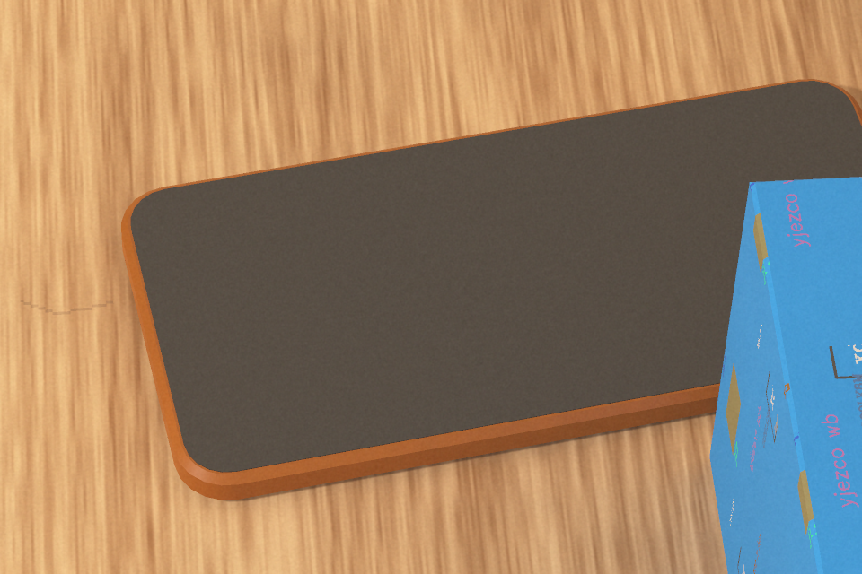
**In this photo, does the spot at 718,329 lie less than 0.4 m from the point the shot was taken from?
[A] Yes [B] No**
B

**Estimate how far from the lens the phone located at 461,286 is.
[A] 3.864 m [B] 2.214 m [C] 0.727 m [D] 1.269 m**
C

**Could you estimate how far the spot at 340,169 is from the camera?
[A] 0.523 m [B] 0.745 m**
B

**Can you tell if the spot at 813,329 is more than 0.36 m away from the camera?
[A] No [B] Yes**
B

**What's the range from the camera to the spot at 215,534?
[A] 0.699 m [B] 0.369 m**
A

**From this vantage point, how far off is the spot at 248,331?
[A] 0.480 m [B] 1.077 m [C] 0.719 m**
C

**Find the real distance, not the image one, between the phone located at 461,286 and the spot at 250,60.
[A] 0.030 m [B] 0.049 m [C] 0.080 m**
C

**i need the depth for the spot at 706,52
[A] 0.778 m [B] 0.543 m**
A

